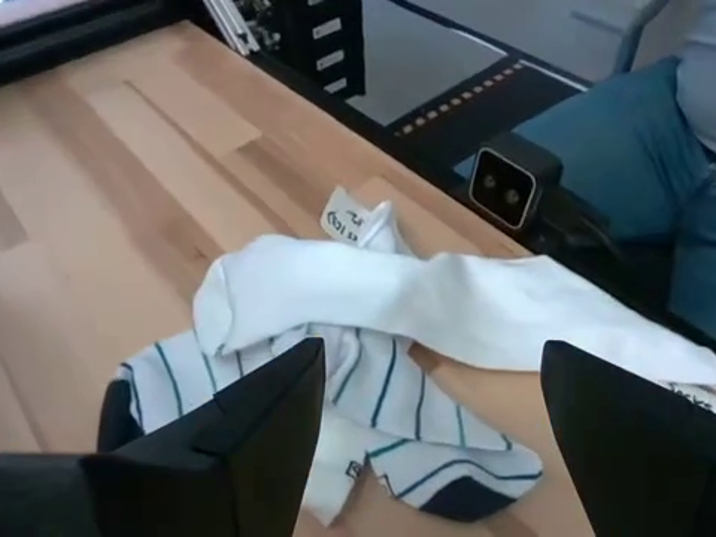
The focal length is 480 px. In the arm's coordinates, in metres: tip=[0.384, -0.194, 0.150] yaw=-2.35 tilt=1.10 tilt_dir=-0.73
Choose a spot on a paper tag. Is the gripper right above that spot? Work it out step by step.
Paper tag: at (349, 221)
Spot straight below the gripper: (439, 524)
Offset right in the image ≈ -0.044 m
Offset up in the image ≈ 0.166 m
Image right, in the arm's axes = (cos(yaw), sin(yaw)) = (cos(-2.35), sin(-2.35)) = (-0.703, -0.711)
Image up, in the arm's axes = (-sin(yaw), cos(yaw)) = (0.711, -0.703)
Move = offset right × image right + offset up × image up = -0.044 × (-0.703, -0.711) + 0.166 × (0.711, -0.703) = (0.149, -0.085) m
Goal = tip + move = (0.384, -0.194) + (0.149, -0.085) = (0.533, -0.279) m
Length of the move = √(0.149² + (-0.085)²) = 0.172 m
Lined up (within 0.02 m)? 0.172 ≥ 0.02, so no
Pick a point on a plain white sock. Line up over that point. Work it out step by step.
Plain white sock: at (503, 321)
Spot straight below the gripper: (439, 524)
Offset right in the image ≈ 0.042 m
Offset up in the image ≈ 0.100 m
Image right, in the arm's axes = (cos(yaw), sin(yaw)) = (cos(-2.35), sin(-2.35)) = (-0.703, -0.711)
Image up, in the arm's axes = (-sin(yaw), cos(yaw)) = (0.711, -0.703)
Move = offset right × image right + offset up × image up = 0.042 × (-0.703, -0.711) + 0.100 × (0.711, -0.703) = (0.042, -0.100) m
Goal = tip + move = (0.384, -0.194) + (0.042, -0.100) = (0.426, -0.294) m
Length of the move = √(0.042² + (-0.100)²) = 0.108 m
Lined up to begin with (within 0.02 m)? 0.108 ≥ 0.02, so no
